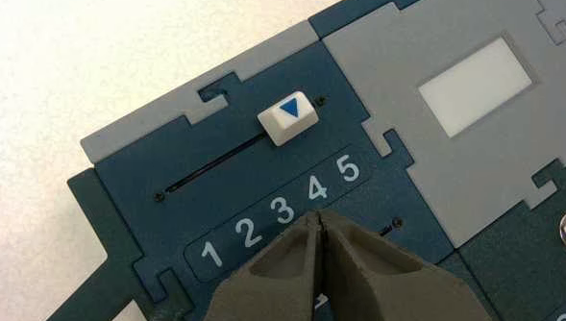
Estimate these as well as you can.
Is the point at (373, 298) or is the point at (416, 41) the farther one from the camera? point at (416, 41)
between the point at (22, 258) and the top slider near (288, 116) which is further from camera point at (22, 258)
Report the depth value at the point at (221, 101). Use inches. 6.2
